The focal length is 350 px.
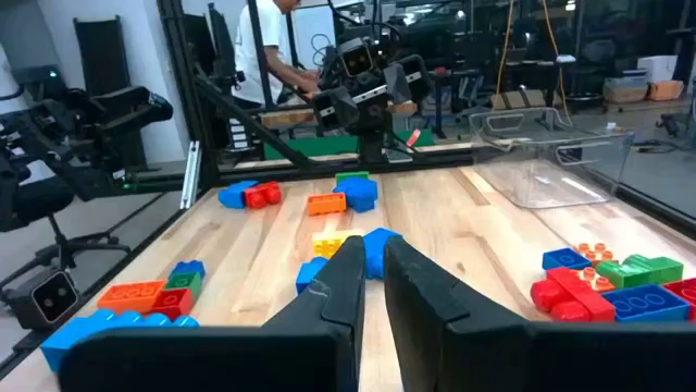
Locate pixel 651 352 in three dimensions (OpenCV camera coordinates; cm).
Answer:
(3.1, 1.6, 3.5)

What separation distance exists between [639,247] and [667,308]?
14.8 cm

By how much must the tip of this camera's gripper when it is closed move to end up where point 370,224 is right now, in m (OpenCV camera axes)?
(0.025, 0.030, 0.429)

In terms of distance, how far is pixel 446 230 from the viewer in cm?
49.9

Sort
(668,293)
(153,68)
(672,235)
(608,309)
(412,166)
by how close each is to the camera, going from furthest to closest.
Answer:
(153,68), (412,166), (672,235), (668,293), (608,309)

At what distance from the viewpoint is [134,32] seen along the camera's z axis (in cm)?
400.4

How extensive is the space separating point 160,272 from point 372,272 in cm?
28.7

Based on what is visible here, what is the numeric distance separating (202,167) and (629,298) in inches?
29.05

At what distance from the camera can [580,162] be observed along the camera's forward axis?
0.509m

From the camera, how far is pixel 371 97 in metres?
0.569

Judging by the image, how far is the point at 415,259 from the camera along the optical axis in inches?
3.41

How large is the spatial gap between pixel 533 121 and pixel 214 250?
61.5cm

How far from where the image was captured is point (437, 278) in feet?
0.250

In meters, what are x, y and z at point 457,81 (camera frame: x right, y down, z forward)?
(1.395, -1.409, 4.441)

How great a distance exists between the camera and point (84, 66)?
4100mm

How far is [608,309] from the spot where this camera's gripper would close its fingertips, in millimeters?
274

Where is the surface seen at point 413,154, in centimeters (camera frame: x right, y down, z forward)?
(14.9, -8.6, 78.3)

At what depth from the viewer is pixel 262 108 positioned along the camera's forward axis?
6.349 ft

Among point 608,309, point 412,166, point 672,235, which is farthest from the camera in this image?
point 412,166

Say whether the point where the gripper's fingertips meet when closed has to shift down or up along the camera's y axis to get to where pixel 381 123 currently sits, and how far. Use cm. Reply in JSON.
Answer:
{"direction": "up", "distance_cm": 15.9}

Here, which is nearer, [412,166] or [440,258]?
[440,258]

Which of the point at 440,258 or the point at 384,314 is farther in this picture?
the point at 440,258

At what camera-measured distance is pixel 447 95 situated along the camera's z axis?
4.514 meters

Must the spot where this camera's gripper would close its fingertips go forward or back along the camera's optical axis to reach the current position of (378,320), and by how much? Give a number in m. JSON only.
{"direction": "forward", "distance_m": 0.235}

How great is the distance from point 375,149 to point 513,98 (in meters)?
4.357

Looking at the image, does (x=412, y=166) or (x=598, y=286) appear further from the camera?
(x=412, y=166)

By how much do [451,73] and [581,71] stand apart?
5.424 ft
